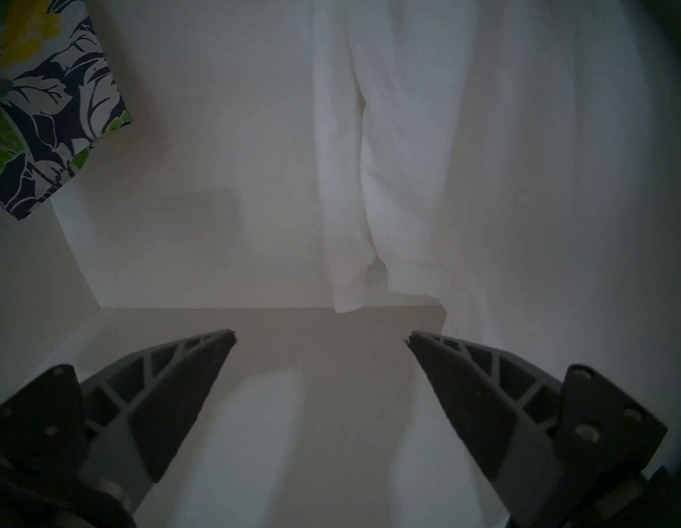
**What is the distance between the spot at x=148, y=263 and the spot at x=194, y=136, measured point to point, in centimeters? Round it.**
31cm

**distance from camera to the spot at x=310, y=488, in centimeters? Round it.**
29cm

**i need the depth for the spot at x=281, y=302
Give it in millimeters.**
592mm

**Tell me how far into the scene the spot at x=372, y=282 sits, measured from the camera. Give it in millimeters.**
547mm

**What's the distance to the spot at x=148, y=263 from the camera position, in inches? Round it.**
22in

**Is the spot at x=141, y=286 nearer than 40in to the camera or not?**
yes

